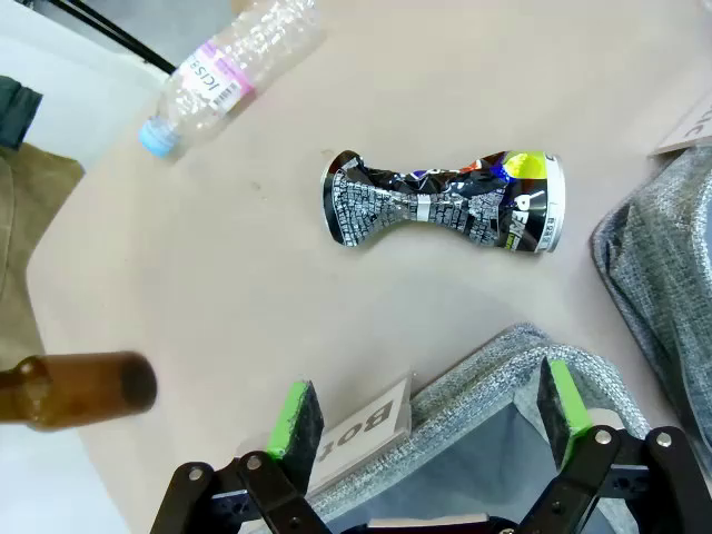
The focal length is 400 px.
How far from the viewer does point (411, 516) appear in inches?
8.77

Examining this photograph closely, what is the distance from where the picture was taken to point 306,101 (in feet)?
0.93

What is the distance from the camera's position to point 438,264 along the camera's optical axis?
0.24 m

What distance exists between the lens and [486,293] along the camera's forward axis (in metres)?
0.23

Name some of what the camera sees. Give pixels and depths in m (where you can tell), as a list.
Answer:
- clear plastic bottle (228, 72)
- dark crushed can (446, 201): 0.198 m
- brown glass bottle (78, 391)

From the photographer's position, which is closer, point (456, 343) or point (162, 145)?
point (456, 343)

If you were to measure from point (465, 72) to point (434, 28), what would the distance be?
0.05 metres

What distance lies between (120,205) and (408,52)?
28.5 cm

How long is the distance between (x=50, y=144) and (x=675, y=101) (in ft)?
4.18

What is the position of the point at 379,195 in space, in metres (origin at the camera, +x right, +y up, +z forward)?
(0.012, 0.039, 0.202)

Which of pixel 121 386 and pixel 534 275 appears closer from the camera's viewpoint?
pixel 534 275

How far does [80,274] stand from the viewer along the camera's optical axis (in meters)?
0.34

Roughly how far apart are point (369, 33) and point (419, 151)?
0.11m

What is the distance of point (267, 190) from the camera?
0.934ft

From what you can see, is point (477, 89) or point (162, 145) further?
point (162, 145)

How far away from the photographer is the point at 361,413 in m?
0.24

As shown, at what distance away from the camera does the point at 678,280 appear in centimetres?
13.6

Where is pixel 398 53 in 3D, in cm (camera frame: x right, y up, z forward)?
(3.2, 16.2, 26.8)
